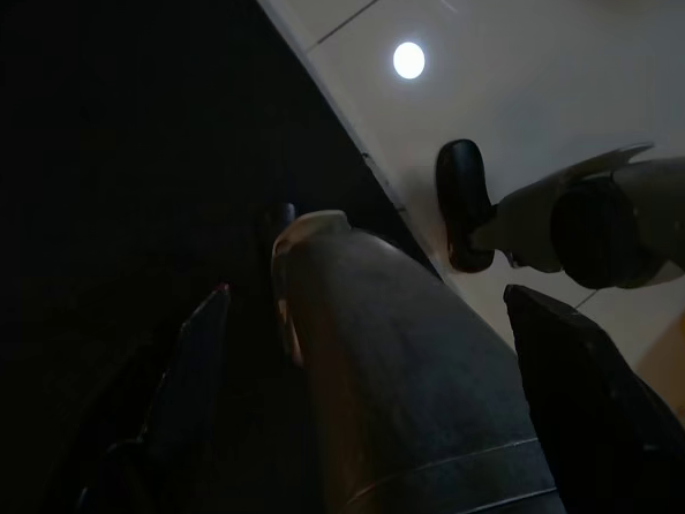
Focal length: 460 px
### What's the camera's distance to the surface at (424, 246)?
about 66.2 cm

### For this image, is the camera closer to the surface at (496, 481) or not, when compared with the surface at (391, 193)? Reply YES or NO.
YES

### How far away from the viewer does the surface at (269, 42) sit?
about 55.4 cm

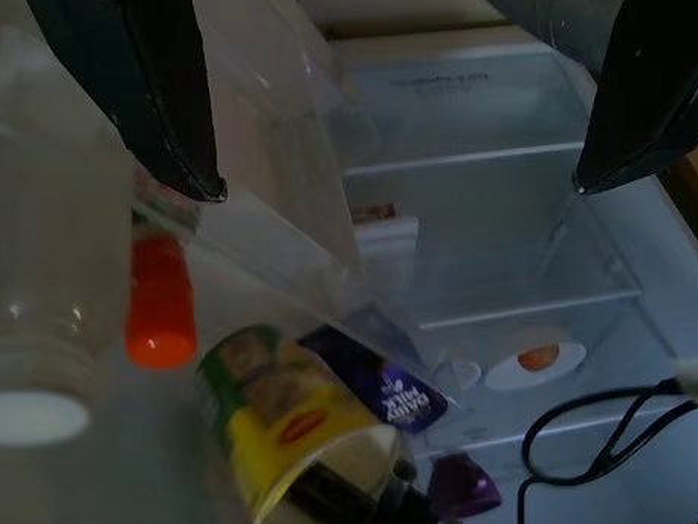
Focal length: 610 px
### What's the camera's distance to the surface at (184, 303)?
about 27.4 cm

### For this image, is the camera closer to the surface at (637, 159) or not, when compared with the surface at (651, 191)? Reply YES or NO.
YES

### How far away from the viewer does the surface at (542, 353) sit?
about 78.2 cm

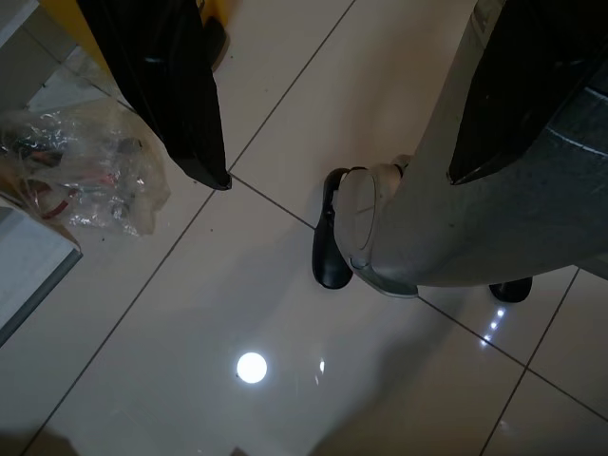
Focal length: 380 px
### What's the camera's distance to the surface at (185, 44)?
about 7.7 cm

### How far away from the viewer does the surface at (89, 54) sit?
about 54.9 cm

